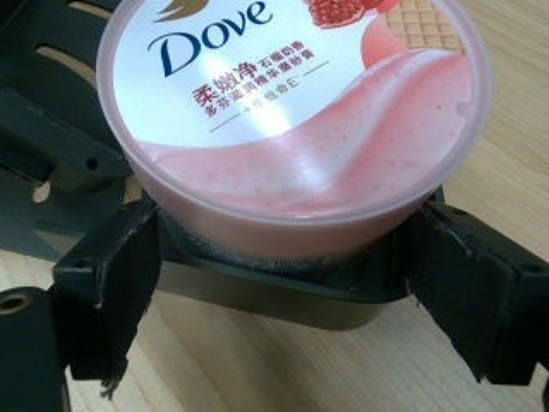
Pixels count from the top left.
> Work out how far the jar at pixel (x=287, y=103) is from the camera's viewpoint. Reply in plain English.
The depth is 89 millimeters.
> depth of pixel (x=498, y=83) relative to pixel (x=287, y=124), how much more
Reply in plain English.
Roughly 118 millimeters farther from the camera.
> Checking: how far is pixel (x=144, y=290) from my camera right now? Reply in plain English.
The camera is 83 millimeters from pixel (x=144, y=290).
